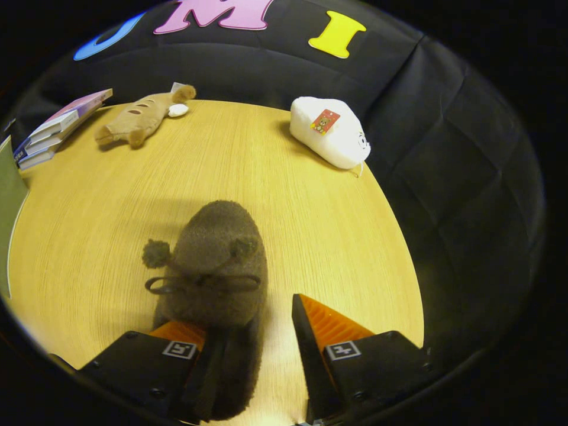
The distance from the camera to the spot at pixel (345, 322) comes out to 9cm.
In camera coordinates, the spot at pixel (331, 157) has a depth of 34cm.
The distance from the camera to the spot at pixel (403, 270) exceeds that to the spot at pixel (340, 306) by 7cm.
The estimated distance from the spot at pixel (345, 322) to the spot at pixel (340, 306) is 13cm.
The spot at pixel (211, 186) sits 26cm from the camera.
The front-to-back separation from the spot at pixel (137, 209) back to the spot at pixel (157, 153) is 7cm.
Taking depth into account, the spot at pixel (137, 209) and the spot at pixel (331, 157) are 33cm apart.
